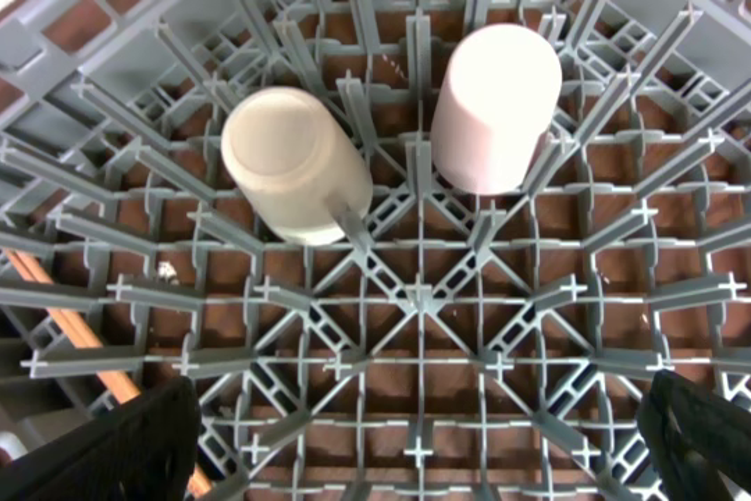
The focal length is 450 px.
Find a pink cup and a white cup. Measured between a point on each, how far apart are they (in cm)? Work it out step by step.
Pink cup: pixel (498, 96), depth ≈ 22.0 cm
White cup: pixel (292, 159), depth ≈ 21.8 cm
Difference in the image plane ≈ 10.5 cm
Depth difference = 22.0 − 21.8 = 0.2 cm
Total distance = √(difference in the image plane² + depth difference²) = √(10.5² + 0.2²) = 10.5 cm
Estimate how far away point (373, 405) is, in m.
0.293
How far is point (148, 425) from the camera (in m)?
0.078
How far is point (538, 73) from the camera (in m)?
0.221
